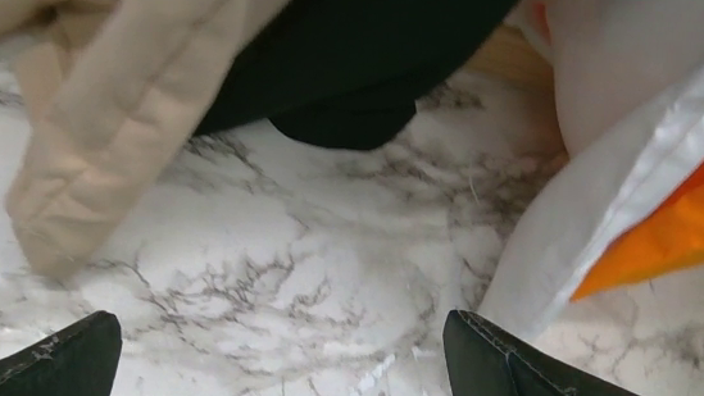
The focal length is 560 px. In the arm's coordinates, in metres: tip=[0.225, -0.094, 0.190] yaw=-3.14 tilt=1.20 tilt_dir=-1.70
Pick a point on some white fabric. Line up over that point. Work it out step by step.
White fabric: at (689, 19)
Spot straight below the gripper: (189, 380)
Gap right in the picture ≈ 0.148 m
Gap up in the picture ≈ 0.120 m
Picture right, in the arm's axes = (cos(yaw), sin(yaw)) = (cos(-3.14), sin(-3.14)) = (-1.000, -0.002)
Picture up, in the arm's axes = (-sin(yaw), cos(yaw)) = (0.002, -1.000)
Move = gap right × picture right + gap up × picture up = 0.148 × (-1.000, -0.002) + 0.120 × (0.002, -1.000) = (-0.148, -0.120) m
New position = tip + move = (0.225, -0.094) + (-0.148, -0.120) = (0.077, -0.214) m
Length of the move = √((-0.148)² + (-0.120)²) = 0.191 m
Already lined up (within 0.02 m)? 0.191 ≥ 0.02, so no
